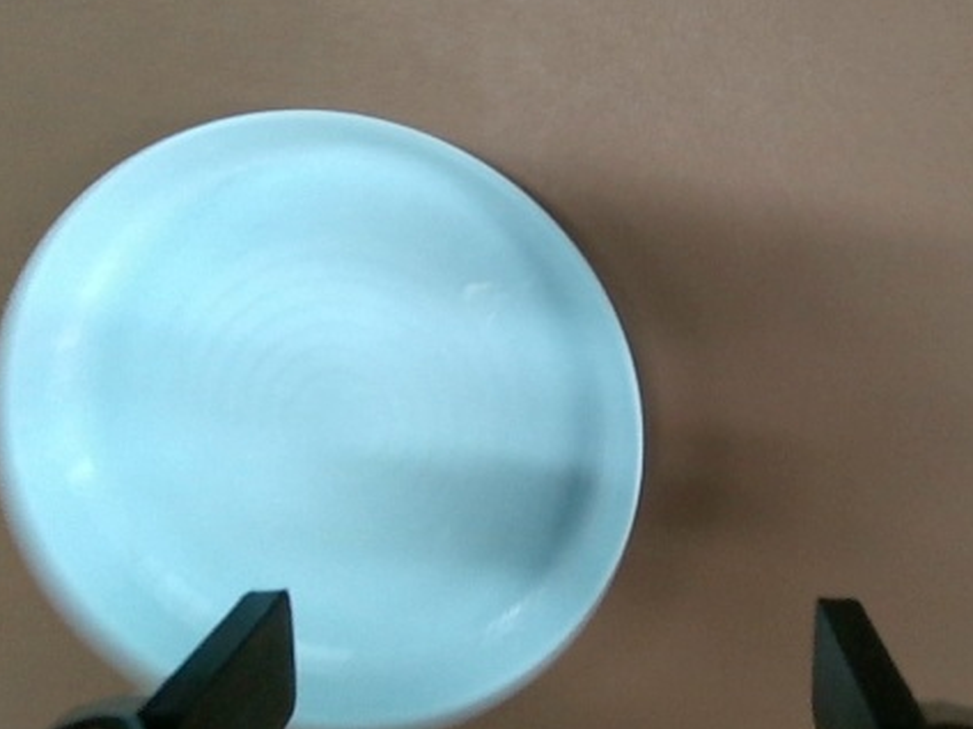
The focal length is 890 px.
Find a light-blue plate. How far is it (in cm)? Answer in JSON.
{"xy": [306, 361], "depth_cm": 26.4}
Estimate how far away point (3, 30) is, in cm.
25.3
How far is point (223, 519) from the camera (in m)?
0.273
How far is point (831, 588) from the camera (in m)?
0.275
